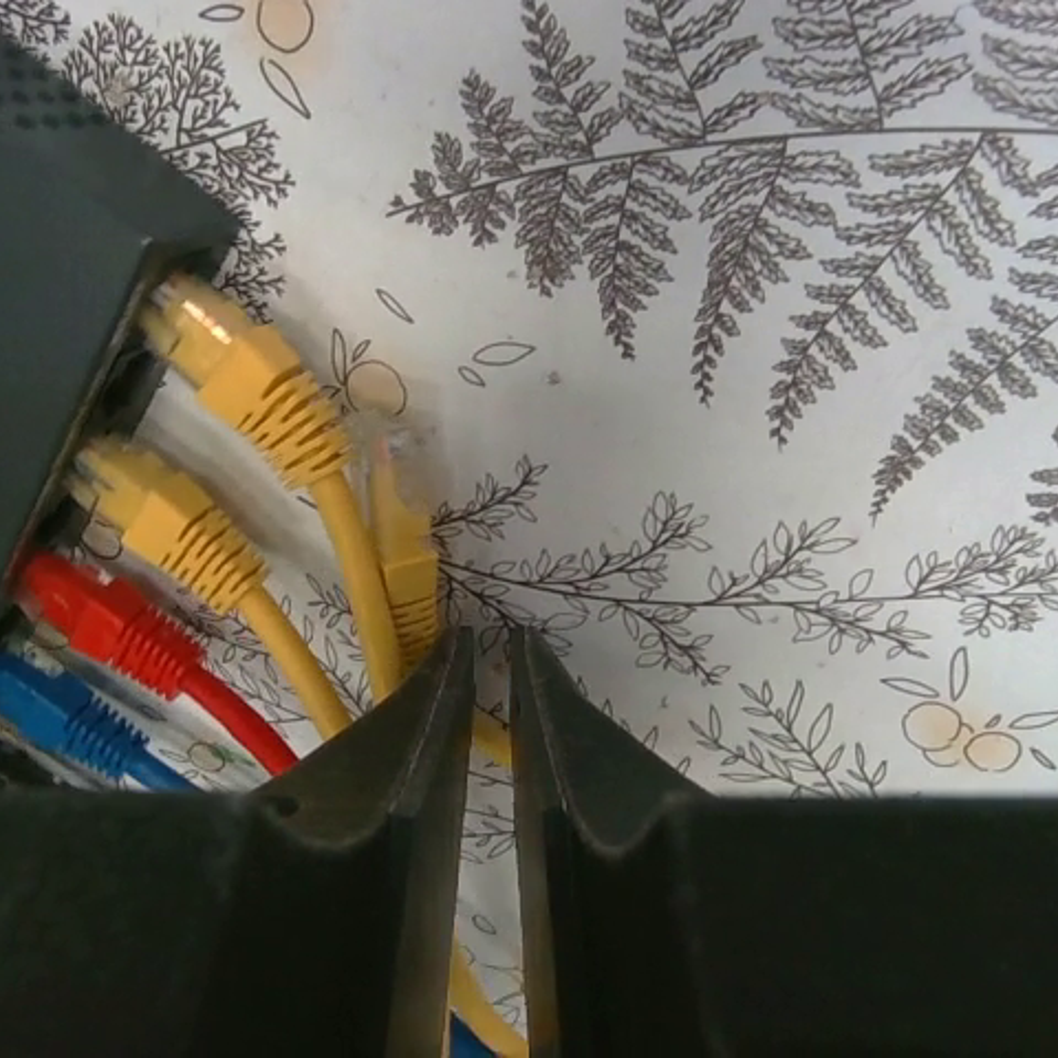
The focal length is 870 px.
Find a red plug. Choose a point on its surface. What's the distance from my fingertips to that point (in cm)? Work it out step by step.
Where the fingertips would meet: at (486, 650), depth ~ 14.9 cm
Red plug: at (109, 622), depth ~ 15.1 cm
Ahead = object depth - fingertip depth = 15.1 - 14.9 = 0.2 cm
Right of the fingertips ~ -6.6 cm
Down from the fingertips ~ -0.5 cm
Total distance = sqrt(ahead**2 + right**2 + down**2) = sqrt(0.2**2 + (-6.6)**2 + (-0.5)**2) = 6.6 cm
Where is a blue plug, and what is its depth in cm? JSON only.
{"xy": [56, 710], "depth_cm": 16.1}
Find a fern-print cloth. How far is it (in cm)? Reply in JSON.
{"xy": [770, 320], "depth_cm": 11.9}
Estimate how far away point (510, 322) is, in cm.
12.8
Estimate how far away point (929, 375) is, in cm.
11.7
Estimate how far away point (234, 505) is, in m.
0.153
